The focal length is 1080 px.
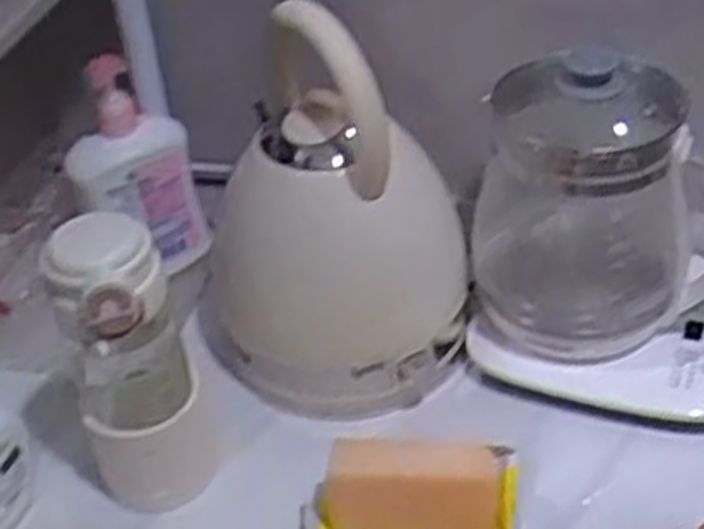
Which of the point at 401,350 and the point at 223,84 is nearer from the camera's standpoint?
the point at 401,350

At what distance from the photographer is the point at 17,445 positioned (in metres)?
0.722

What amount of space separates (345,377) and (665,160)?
27.3 centimetres

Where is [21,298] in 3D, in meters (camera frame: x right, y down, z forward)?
(-0.261, 0.027, 0.861)

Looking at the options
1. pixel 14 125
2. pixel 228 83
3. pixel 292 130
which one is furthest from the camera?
pixel 228 83

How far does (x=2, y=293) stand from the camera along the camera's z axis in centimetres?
85.2

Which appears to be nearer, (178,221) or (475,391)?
(475,391)

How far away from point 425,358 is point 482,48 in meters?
0.363

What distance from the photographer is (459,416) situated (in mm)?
790

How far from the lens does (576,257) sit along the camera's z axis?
766 millimetres

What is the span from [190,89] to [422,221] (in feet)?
1.224

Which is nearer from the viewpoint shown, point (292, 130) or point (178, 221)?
point (292, 130)

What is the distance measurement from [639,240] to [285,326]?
255 mm

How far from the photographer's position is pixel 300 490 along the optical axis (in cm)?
77.1

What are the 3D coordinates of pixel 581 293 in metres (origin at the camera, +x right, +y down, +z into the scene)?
(0.162, 0.021, 0.763)

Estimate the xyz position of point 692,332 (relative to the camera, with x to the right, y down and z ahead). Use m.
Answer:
(0.254, 0.051, 0.804)

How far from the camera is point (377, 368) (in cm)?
79.7

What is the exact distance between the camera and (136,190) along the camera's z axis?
857mm

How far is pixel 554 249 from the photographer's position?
0.782 m

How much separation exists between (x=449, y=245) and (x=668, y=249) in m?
0.157

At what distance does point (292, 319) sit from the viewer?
78.1 centimetres

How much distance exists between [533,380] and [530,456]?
0.281ft

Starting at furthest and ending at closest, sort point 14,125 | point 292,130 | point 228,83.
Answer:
point 228,83 → point 14,125 → point 292,130
